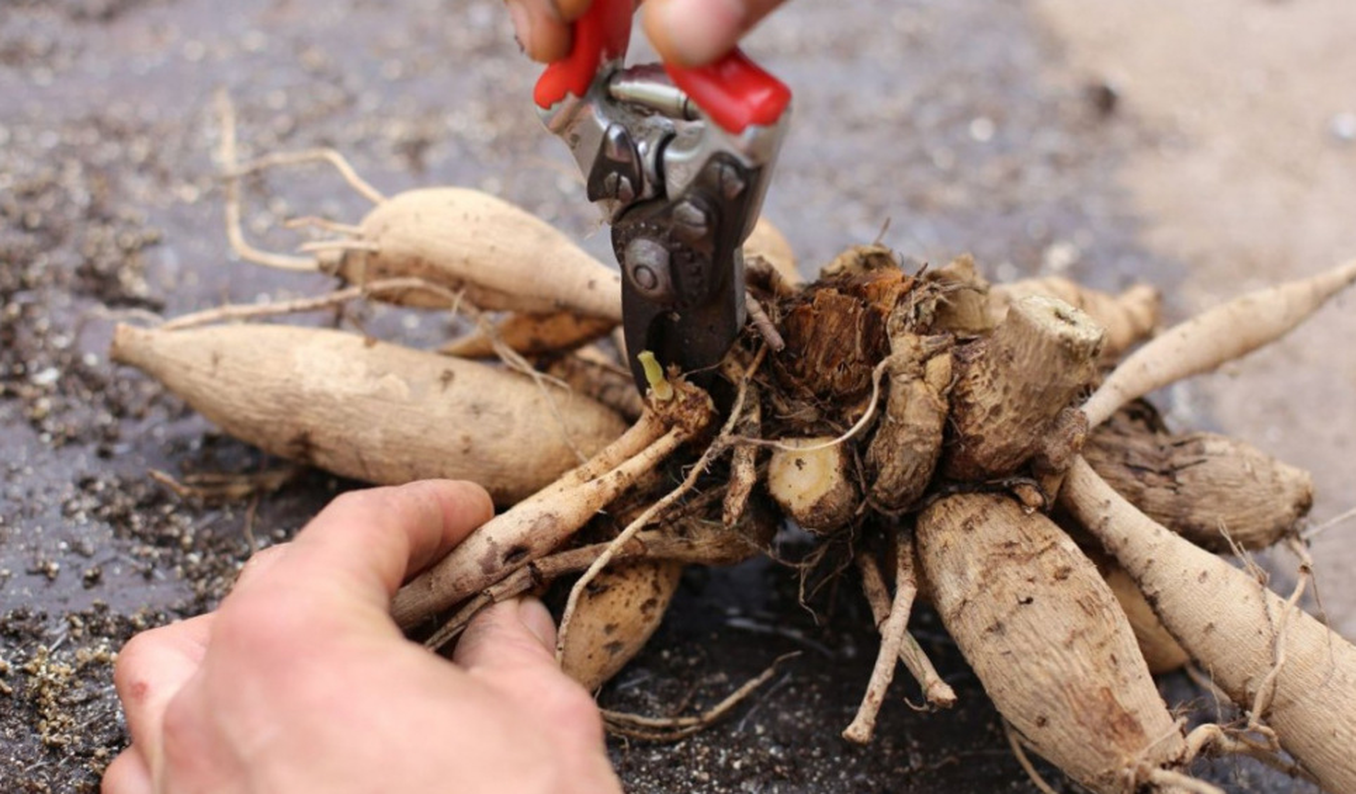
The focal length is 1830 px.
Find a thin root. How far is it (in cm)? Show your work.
Pixel: (307, 304)
Endpoints: (160, 326), (455, 293)
Size in the image = sqrt((455 - 160)**2 + (326 - 293)**2) = 297 px
True size ~ 6.3 cm
Depth = focal length * true size / size in the image = 1830 * 6.3 / 297 = 38.8 cm
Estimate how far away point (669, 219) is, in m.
0.32
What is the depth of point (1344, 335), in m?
0.49
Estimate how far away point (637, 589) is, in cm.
35.3
